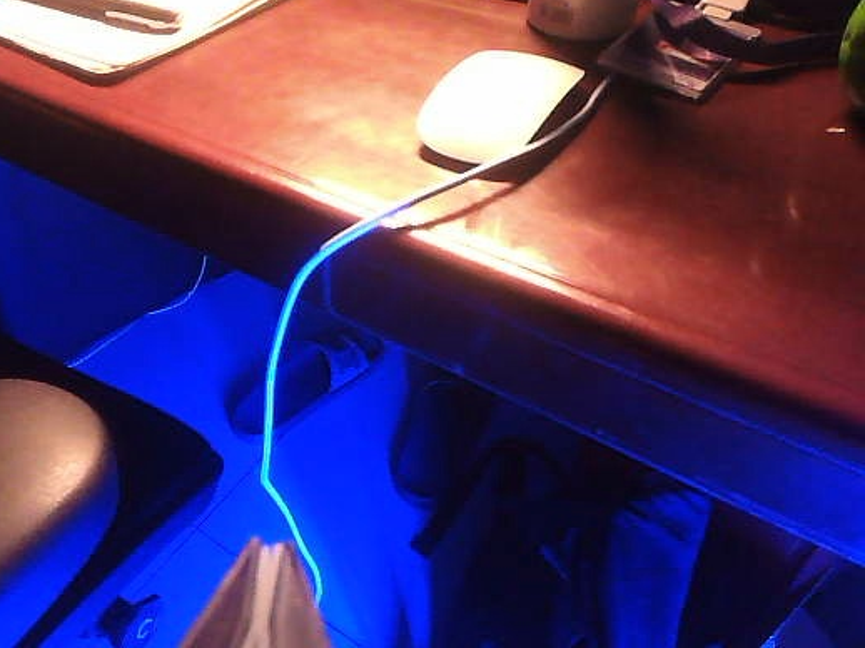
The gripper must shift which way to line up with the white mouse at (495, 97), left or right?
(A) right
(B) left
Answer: A
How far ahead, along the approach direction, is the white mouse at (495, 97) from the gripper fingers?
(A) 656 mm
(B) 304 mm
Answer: B
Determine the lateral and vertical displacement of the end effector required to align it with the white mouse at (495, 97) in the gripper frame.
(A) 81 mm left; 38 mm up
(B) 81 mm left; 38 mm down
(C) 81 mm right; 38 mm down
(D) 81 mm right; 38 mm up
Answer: C
